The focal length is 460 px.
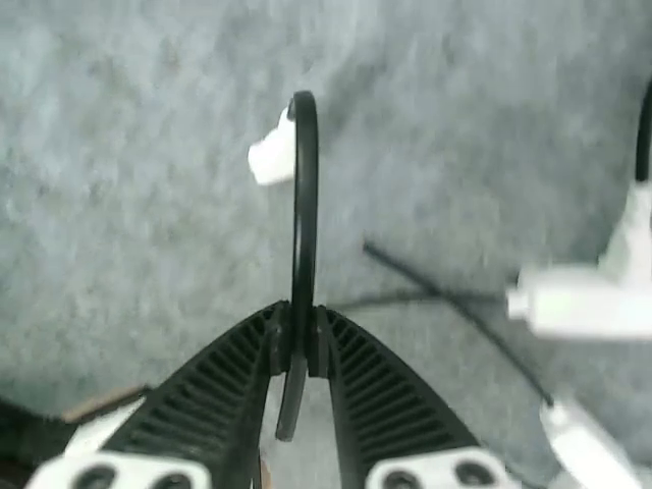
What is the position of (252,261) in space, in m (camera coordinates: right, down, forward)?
(-0.032, 0.010, 0.215)

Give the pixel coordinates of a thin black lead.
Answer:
[303,183]

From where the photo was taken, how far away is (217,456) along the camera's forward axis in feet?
0.258

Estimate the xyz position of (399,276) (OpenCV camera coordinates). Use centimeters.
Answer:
(3.7, 1.7, 21.6)

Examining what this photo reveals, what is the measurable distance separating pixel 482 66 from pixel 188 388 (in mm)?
154

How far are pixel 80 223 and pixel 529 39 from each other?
200mm

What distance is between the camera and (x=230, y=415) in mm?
89

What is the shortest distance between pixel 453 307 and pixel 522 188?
0.064 m

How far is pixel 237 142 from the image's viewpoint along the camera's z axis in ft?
0.624

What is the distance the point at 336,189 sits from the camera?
0.198 m

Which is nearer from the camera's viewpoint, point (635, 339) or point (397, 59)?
point (397, 59)

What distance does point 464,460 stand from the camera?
76 mm

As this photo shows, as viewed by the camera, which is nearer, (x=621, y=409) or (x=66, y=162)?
(x=66, y=162)

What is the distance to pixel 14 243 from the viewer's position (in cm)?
21.3

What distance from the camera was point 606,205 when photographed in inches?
7.89

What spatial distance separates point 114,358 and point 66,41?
152 millimetres

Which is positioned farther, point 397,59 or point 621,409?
point 621,409

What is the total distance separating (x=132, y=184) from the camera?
0.199 metres
